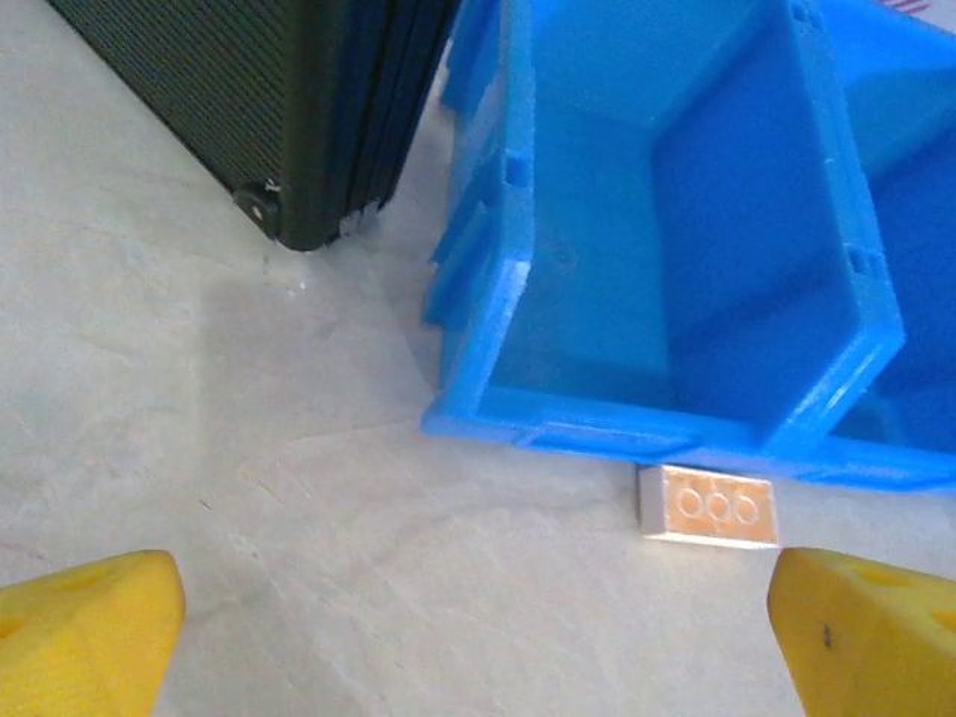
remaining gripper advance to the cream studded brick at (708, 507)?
Roughly 0.148 m.
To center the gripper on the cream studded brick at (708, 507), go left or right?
Right.
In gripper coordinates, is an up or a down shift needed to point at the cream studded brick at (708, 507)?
Down.
